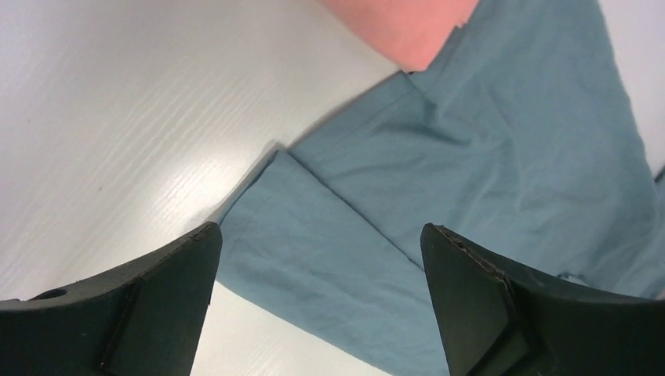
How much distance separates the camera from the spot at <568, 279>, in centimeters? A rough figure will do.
about 43 cm
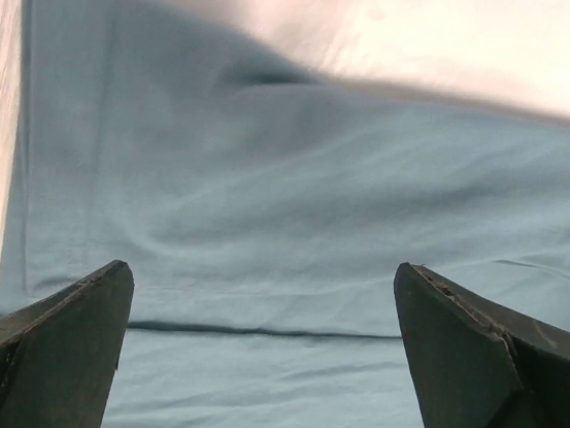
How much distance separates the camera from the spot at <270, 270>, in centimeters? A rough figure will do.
about 22 cm
